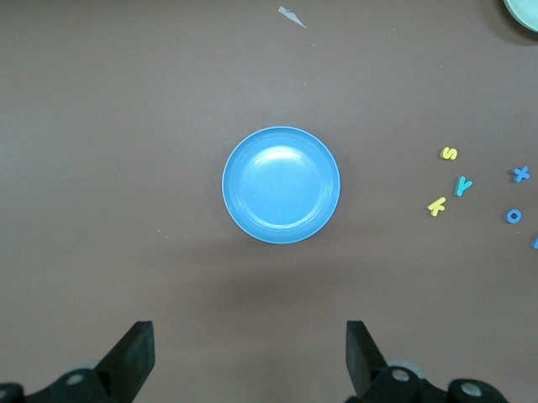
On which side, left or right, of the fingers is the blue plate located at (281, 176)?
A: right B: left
A

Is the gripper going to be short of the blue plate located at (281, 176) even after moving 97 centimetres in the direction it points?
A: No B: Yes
A

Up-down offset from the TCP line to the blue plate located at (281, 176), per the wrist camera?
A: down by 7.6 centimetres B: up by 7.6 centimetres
B

